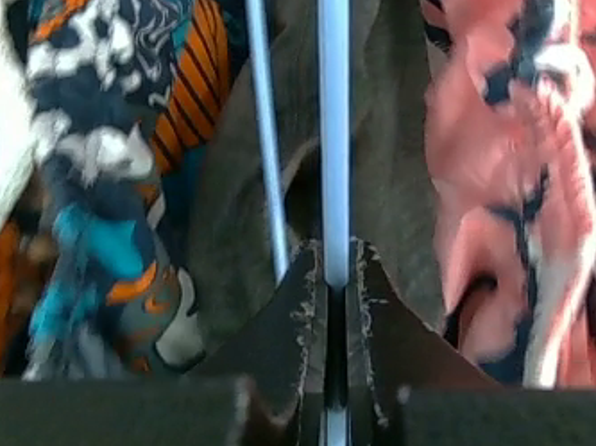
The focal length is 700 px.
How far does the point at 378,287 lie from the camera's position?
0.112 meters

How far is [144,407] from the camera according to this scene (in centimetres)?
3.5

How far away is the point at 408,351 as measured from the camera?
0.285ft

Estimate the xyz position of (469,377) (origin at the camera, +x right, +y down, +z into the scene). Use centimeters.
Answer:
(2.1, 1.8, 8.5)

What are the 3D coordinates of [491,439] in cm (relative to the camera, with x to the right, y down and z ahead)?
(0.9, 1.0, 3.2)

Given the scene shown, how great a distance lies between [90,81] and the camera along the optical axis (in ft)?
0.627

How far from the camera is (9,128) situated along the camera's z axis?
7.08 inches

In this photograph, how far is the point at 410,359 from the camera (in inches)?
3.34

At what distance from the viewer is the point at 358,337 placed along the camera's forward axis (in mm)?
93

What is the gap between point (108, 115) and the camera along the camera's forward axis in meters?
0.199

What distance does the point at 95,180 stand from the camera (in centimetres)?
19.6

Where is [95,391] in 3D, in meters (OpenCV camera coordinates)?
(-0.010, 0.008, 0.035)
